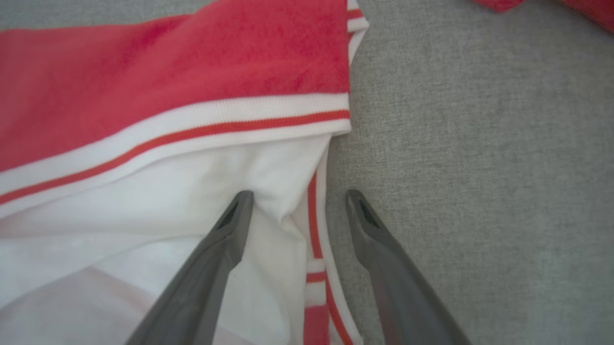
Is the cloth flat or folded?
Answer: The cloth is folded over on itself.
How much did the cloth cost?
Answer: I can't tell the cloth's price from the photo.
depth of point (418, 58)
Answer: 9.8 centimetres.
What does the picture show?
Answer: Two dark gripper fingers are positioned around the edge of a red and white cloth with striped trim, lying on a grey fabric-like surface.
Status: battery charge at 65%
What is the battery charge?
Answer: The battery charge is 65%.
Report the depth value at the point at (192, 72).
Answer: 8.7 centimetres.
